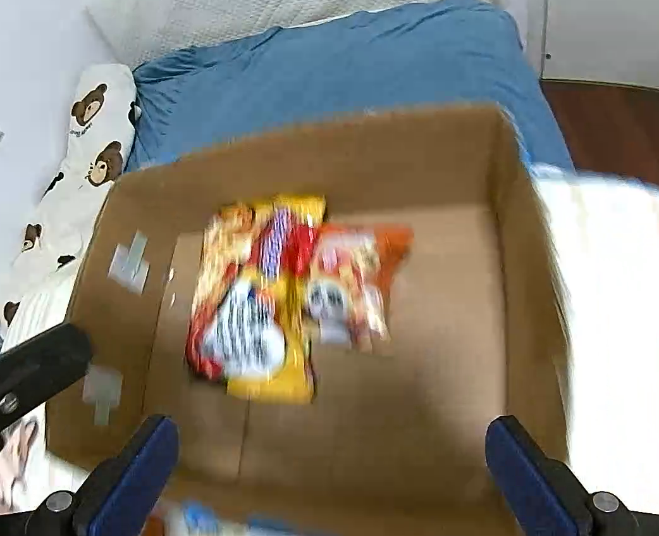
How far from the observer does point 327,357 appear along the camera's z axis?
28.7 centimetres

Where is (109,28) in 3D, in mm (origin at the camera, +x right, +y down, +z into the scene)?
(-921, -1047, 1238)

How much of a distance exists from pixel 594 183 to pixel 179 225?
0.401 meters

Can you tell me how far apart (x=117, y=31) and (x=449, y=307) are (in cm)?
174.2

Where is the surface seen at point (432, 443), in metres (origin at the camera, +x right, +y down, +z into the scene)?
(0.070, 0.117, 0.238)

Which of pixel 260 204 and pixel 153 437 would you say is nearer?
pixel 153 437

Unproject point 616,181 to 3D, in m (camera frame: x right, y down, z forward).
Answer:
(0.258, -0.086, 0.278)

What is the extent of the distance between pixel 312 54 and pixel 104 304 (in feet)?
3.570

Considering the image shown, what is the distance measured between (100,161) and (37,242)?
0.322 meters

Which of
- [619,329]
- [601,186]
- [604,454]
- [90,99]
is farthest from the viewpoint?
[90,99]

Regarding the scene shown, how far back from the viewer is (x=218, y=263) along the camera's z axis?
318 mm

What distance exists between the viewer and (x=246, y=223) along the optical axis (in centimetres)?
32.8

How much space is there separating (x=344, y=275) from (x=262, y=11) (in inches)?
55.14

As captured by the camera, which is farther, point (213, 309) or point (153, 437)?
point (213, 309)

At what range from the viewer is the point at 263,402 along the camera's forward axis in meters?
0.284

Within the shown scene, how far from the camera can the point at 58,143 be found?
1.119 m

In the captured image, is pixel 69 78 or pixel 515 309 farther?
pixel 69 78

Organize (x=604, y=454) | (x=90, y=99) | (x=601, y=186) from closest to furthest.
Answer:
(x=604, y=454), (x=601, y=186), (x=90, y=99)

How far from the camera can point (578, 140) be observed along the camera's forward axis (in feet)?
4.051

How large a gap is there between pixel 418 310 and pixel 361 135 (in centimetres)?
13.1

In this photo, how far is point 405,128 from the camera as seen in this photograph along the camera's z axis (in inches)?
9.78

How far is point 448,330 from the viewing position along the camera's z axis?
0.874ft

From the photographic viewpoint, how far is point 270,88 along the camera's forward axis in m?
1.079
